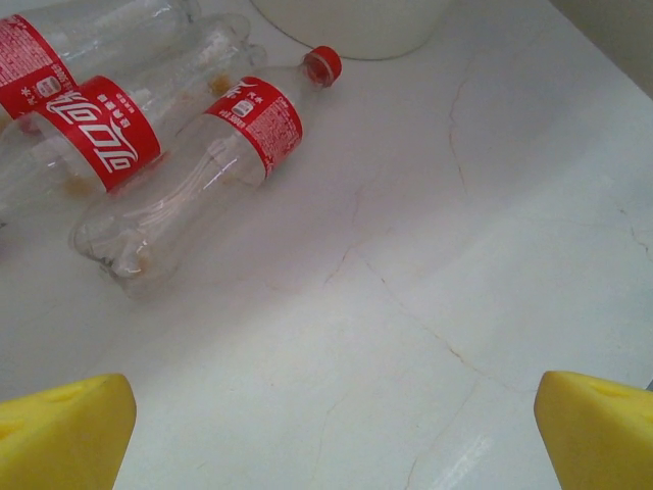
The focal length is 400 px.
what depth is the red cap at
A. 32.3 centimeters
B. 7.1 centimeters
C. 15.2 centimeters
D. 68.7 centimeters
Answer: A. 32.3 centimeters
Give the straight-line distance between the white plastic bottle at (55,46) and the tool tip.
A. 14.2 centimeters
B. 29.3 centimeters
Answer: B. 29.3 centimeters
Estimate the sideways and vertical offset of the red cap from the gripper's line of sight.
A. 0.5 centimeters left; 7.0 centimeters down
B. 0.5 centimeters left; 7.0 centimeters up
Answer: B. 0.5 centimeters left; 7.0 centimeters up
